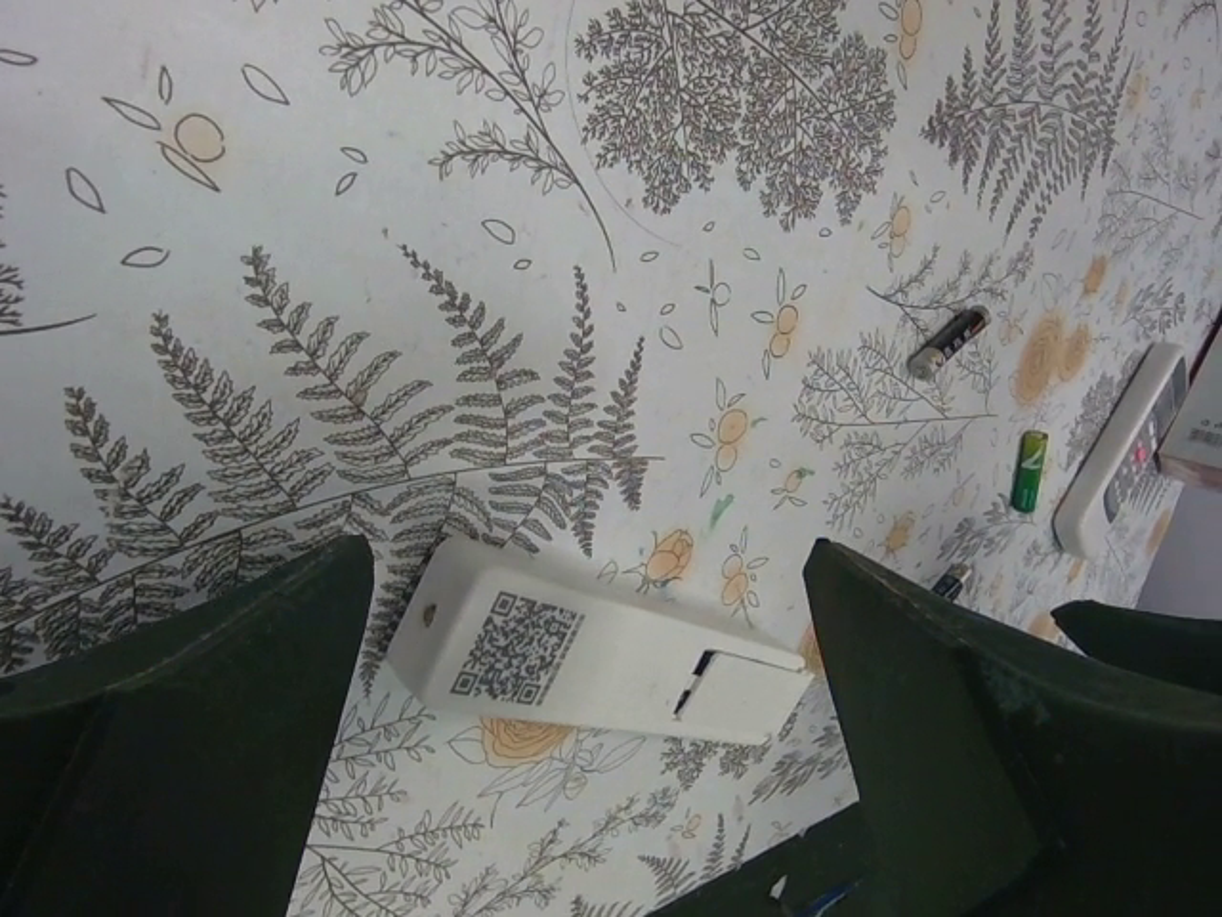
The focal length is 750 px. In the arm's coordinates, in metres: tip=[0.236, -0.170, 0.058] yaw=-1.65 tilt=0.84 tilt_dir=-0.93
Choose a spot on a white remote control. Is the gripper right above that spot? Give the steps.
White remote control: pixel (1121, 453)
Going straight down, the gripper lands at: (481, 494)
Offset right in the image ≈ 0.407 m
Offset up in the image ≈ -0.073 m, ignoring height (the point only appears above the landing spot because of the viewpoint)
Image right, in the arm's axes = (cos(yaw), sin(yaw)) = (cos(-1.65), sin(-1.65)) = (-0.079, -0.997)
Image up, in the arm's axes = (-sin(yaw), cos(yaw)) = (0.997, -0.079)
Move = offset right × image right + offset up × image up = 0.407 × (-0.079, -0.997) + (-0.073) × (0.997, -0.079) = (-0.105, -0.400) m
Goal = tip + move = (0.236, -0.170) + (-0.105, -0.400) = (0.131, -0.570) m
Length of the move = √((-0.105)² + (-0.400)²) = 0.414 m
Lined up (within 0.02 m)? 0.414 ≥ 0.02, so no
